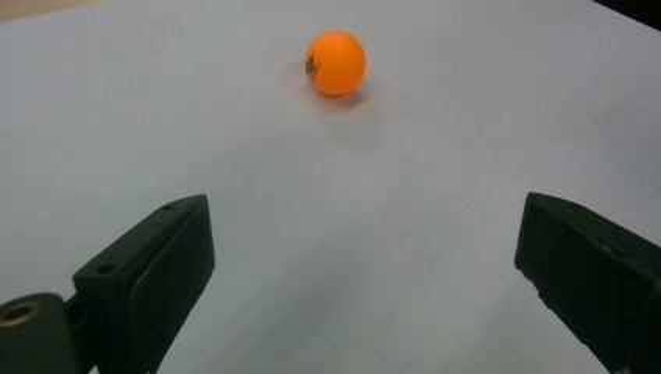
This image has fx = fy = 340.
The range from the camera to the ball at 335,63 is 8 inches.
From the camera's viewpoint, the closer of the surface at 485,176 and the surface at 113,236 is the surface at 113,236.
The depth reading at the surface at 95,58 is 9 inches.
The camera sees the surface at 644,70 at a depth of 12 inches.
